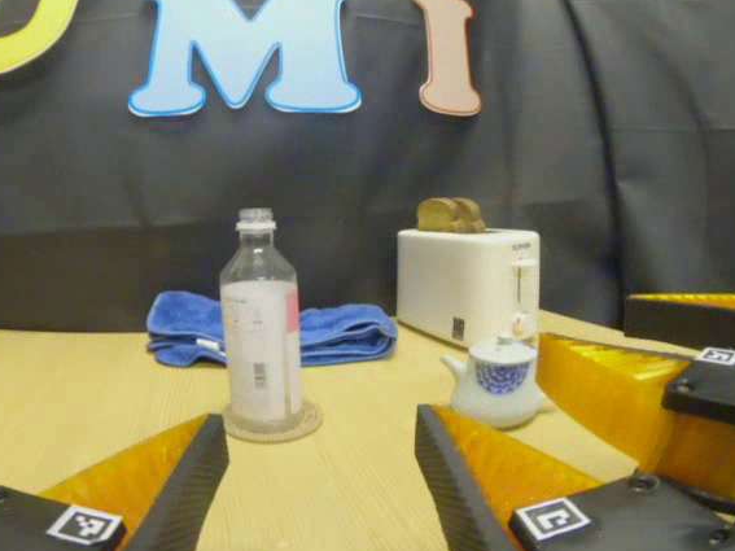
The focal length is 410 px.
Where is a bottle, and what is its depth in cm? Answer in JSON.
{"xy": [259, 276], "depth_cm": 31.5}
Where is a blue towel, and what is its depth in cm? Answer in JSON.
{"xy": [346, 332], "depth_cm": 53.1}
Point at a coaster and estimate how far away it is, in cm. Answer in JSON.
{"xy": [306, 419], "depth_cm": 35.7}
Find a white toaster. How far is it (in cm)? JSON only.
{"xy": [467, 274], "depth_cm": 52.0}
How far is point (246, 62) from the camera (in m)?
0.63
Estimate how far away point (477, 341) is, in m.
0.50
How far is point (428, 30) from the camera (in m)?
0.71
